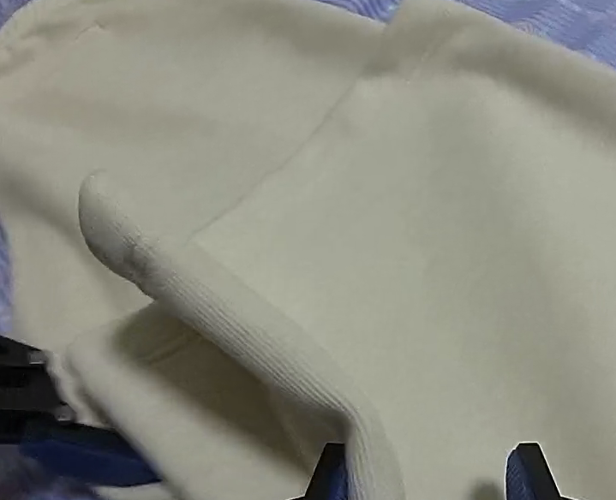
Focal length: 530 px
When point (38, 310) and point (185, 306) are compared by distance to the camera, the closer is point (185, 306).
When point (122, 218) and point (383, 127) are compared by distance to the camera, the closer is point (122, 218).
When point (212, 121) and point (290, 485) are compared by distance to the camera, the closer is point (290, 485).
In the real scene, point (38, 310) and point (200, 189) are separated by 92 mm, point to point.
